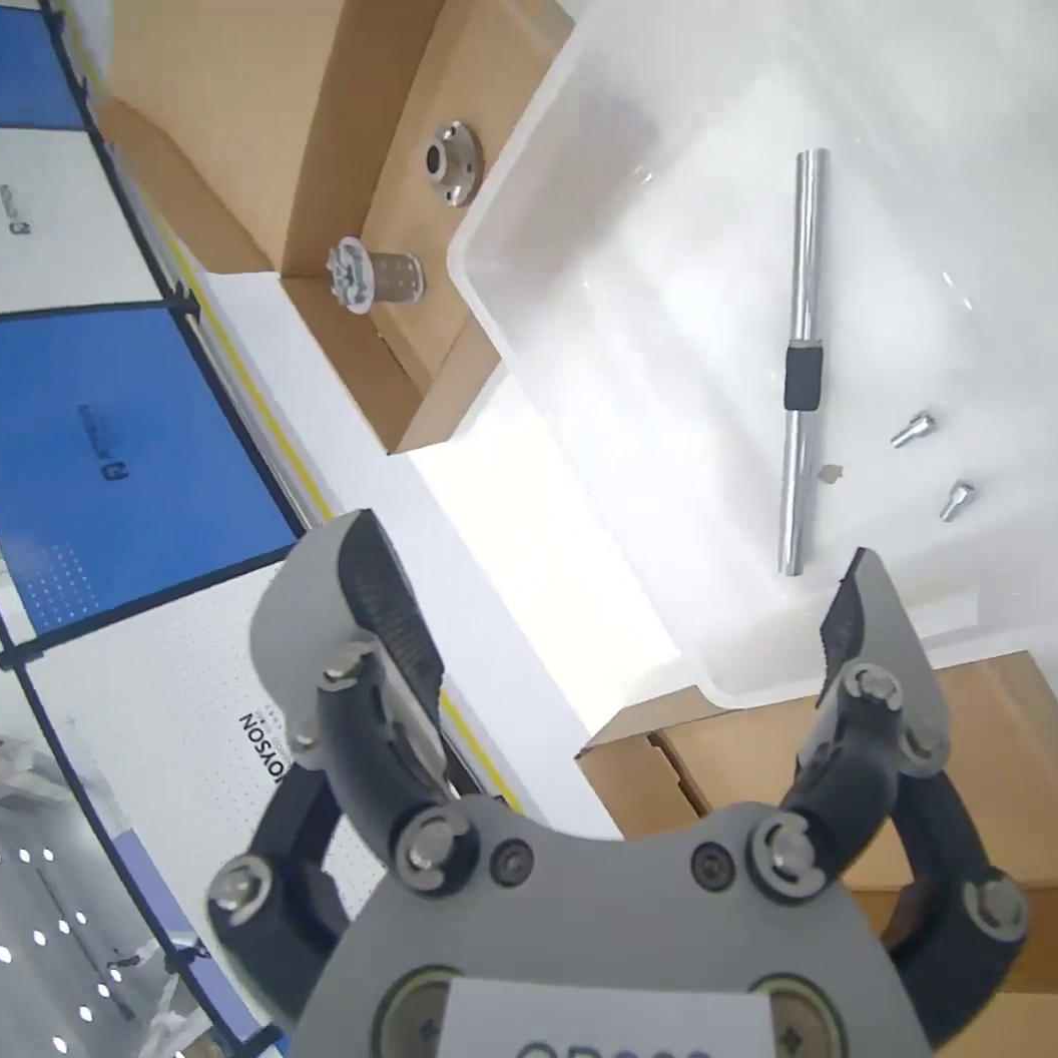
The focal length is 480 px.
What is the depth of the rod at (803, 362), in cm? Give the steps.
Physical span: about 22.4 cm
Edge pixels: (792, 576), (815, 149)
Span in the image = sqrt((815 - 792)^2 + (576 - 149)^2) = 428 px
Distance from the camera = focal length * physical span / span in the image = 480 * 22.4 / 428 = 25.1 cm
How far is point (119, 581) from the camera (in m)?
1.484
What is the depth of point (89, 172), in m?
1.906
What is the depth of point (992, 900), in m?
0.062
